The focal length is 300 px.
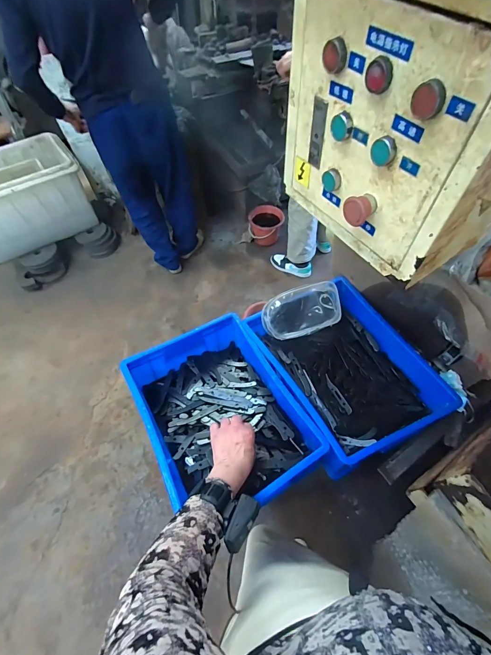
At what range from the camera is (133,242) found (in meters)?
2.079

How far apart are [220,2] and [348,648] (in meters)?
2.298

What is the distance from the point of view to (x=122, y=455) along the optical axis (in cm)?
132.1

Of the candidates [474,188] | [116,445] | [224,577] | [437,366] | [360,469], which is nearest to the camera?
[474,188]

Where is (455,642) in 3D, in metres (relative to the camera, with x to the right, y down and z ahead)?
(0.161, 0.241, 0.212)

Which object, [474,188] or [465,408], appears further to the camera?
[465,408]

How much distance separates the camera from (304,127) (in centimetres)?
45.1

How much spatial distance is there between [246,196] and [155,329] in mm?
1050

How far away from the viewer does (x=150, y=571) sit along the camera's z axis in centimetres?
30.4

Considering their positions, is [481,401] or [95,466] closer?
[481,401]

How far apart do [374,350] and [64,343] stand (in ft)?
4.987

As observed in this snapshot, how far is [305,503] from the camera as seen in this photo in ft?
3.776

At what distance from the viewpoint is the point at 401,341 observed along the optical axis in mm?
687

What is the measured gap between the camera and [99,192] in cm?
213.3

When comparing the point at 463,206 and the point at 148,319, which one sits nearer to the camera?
the point at 463,206

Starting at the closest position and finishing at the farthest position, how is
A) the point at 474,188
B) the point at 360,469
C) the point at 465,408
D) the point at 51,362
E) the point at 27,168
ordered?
the point at 474,188
the point at 465,408
the point at 360,469
the point at 51,362
the point at 27,168

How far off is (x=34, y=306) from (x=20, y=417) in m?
0.694

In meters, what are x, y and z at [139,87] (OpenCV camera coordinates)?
(-0.375, -0.859, 1.160)

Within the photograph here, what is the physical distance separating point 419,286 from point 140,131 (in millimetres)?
1233

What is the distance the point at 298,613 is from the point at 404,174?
1.738ft

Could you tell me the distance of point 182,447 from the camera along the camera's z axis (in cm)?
63.0

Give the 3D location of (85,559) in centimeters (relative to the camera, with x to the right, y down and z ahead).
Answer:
(-58.7, 85.9, 110.6)

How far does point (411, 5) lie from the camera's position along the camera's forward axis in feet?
0.895
